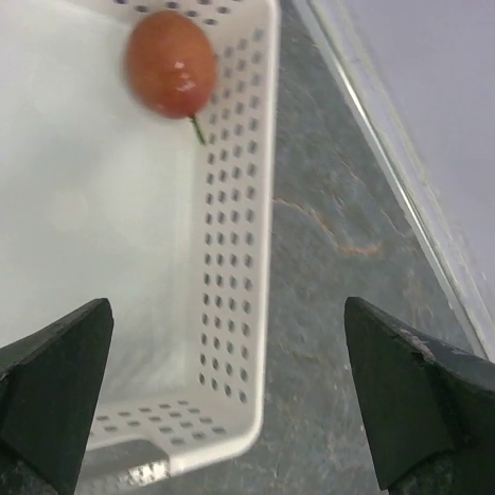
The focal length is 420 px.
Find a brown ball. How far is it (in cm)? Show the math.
Position in the image: (170, 63)
Edge pixels: (149, 107), (192, 21)
Apparent size = sqrt((192 - 149)^2 + (107 - 21)^2) = 96 px
Real size ≈ 5.9 cm
Depth = focal length * real size / apparent size = 420 * 5.9 / 96 = 25.8 cm
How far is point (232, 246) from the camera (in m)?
0.279
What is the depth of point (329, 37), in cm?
40.8
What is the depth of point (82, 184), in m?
0.270
